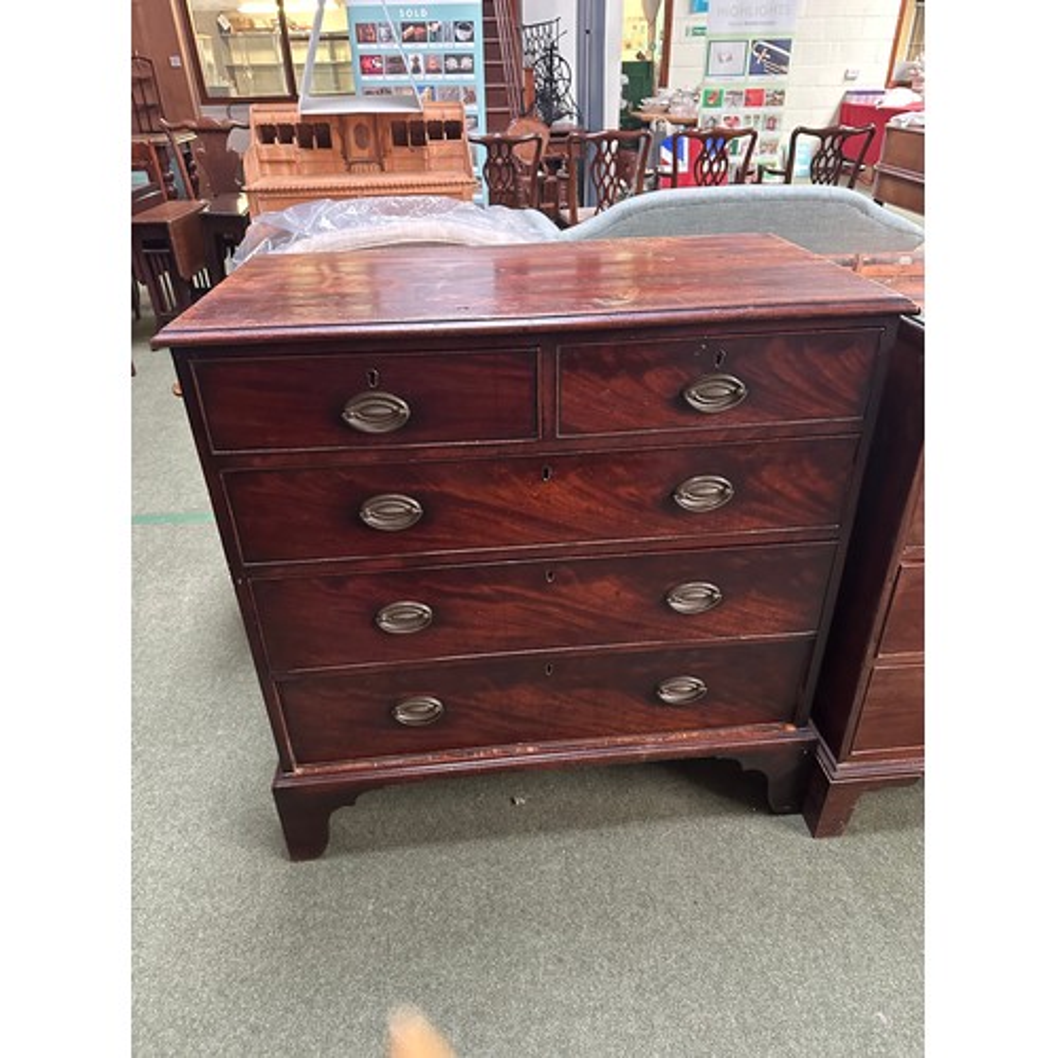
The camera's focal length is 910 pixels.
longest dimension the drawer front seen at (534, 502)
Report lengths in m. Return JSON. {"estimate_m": 0.92}
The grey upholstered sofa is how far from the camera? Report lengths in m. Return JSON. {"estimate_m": 1.88}
